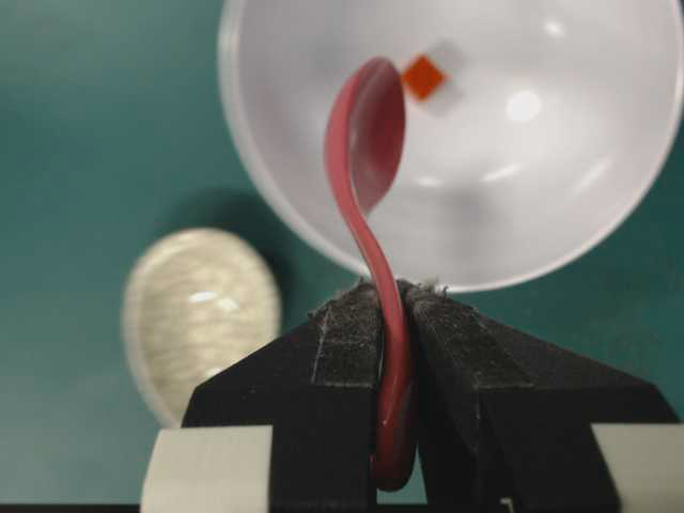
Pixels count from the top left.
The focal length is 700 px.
Report the depth value at pixel (227, 203). Measure in centimetres. Just the number. 31.1
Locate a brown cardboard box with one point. not found
Give a pixel on the block, and its distance along the optical axis in centimetres. (423, 76), 27.6 cm
